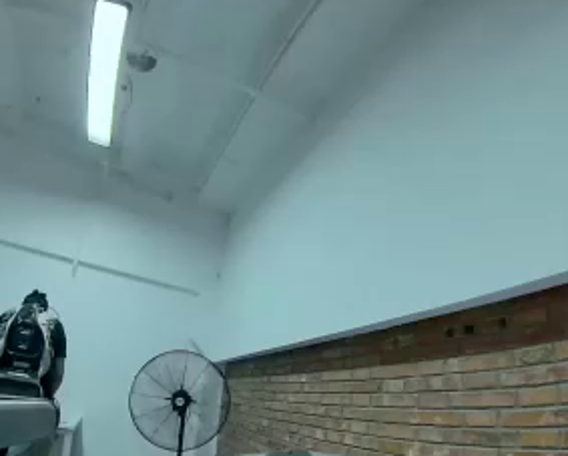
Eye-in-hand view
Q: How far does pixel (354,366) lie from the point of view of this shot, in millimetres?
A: Approx. 1340 millimetres.
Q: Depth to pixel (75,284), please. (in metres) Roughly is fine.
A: Approx. 2.62 metres.
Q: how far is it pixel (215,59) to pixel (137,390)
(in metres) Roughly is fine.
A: Approx. 2.66 metres.
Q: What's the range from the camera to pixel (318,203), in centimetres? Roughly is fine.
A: Approx. 195 centimetres.
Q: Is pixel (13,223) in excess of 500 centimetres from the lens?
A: No.
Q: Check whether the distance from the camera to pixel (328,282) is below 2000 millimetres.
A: Yes.
